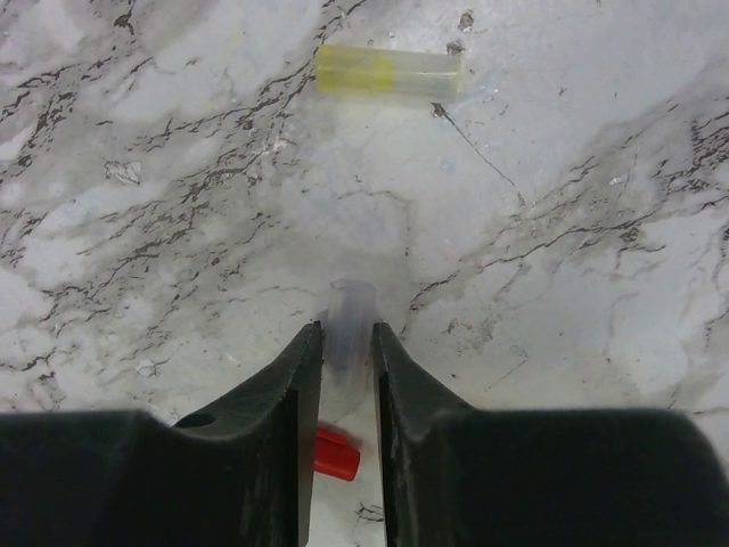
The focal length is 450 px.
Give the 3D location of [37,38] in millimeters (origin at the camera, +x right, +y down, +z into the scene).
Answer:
(-97, -70, 129)

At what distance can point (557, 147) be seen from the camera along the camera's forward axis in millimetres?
132

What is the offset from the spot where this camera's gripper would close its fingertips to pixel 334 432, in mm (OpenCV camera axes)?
(-7, 38, 14)

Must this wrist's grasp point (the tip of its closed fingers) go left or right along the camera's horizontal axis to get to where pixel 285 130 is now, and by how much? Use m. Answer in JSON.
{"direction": "left", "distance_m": 0.019}

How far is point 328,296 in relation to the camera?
149mm

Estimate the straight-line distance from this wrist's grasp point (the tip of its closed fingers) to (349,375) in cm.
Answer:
1.7

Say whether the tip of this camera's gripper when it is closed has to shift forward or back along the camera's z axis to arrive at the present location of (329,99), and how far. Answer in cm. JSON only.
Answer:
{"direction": "back", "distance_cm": 1.8}

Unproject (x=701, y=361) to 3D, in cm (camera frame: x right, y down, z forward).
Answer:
(11.3, 2.9, 15.0)

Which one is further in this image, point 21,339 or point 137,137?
point 21,339

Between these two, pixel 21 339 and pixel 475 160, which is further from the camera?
pixel 21 339

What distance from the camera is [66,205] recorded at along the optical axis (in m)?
0.143

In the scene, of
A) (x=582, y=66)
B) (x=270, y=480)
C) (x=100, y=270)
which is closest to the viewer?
(x=270, y=480)

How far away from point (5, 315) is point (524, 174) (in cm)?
18.2

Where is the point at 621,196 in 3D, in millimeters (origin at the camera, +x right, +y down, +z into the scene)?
(78, -25, 136)

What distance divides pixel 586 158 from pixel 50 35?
0.162 meters

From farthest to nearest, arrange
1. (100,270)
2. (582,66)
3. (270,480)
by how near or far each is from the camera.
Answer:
1. (100,270)
2. (582,66)
3. (270,480)

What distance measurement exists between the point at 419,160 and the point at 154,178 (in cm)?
8.3

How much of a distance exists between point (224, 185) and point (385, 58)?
61 millimetres

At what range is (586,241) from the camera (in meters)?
0.140

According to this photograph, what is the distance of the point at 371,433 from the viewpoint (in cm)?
16.3

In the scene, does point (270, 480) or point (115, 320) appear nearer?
point (270, 480)

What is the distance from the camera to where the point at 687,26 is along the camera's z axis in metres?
0.122

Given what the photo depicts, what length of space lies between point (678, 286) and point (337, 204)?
11.3cm

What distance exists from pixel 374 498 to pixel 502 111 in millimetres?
145

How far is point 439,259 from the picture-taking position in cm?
14.3

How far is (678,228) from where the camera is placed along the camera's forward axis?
138mm

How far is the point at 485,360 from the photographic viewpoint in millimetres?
153
